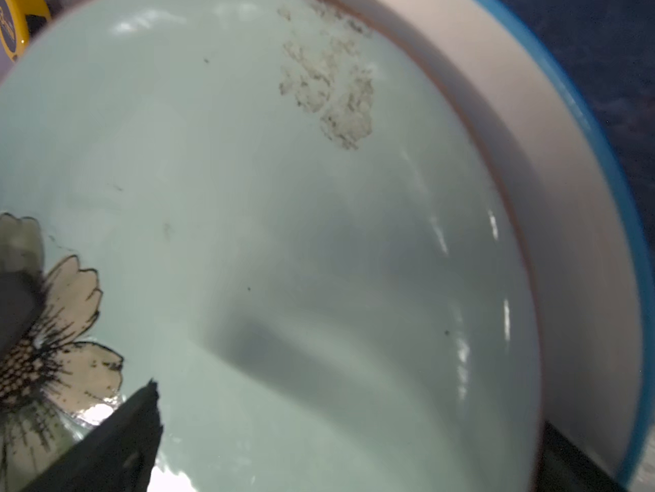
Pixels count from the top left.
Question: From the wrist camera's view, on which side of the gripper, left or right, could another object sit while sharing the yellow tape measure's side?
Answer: Left.

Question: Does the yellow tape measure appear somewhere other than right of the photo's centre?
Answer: Yes.

